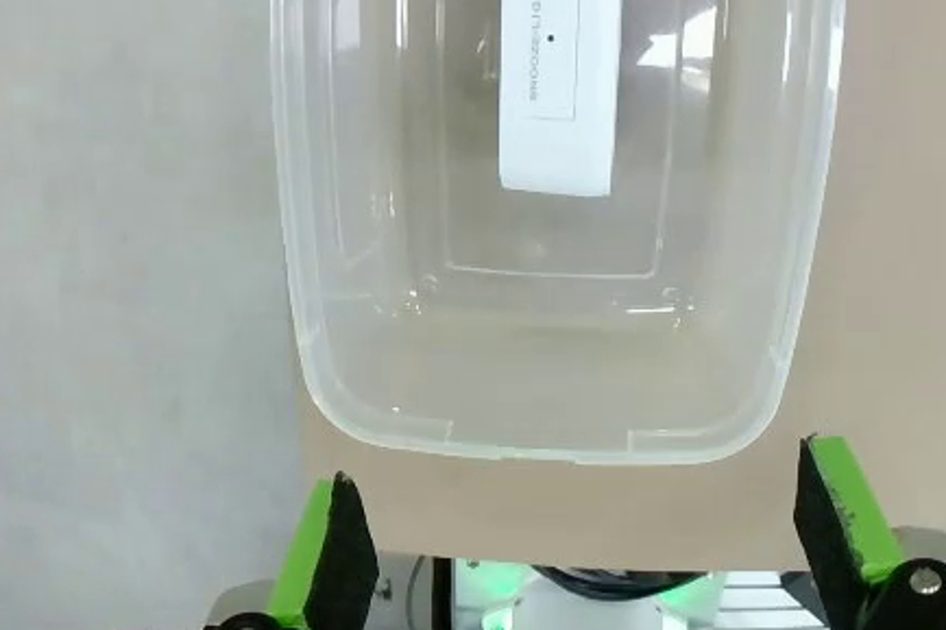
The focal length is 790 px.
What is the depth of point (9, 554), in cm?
169.3
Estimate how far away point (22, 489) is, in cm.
159.1
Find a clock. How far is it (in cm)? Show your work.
Pixel: (559, 33)
Edge pixels: (501, 32), (621, 35)
Span in pixels = √((621 - 501)² + (35 - 32)²) = 120 px
True span ≈ 4.8 cm
Distance = focal length · true span / span in pixels = 790 · 4.8 / 120 = 31.6 cm
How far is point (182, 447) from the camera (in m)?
1.472
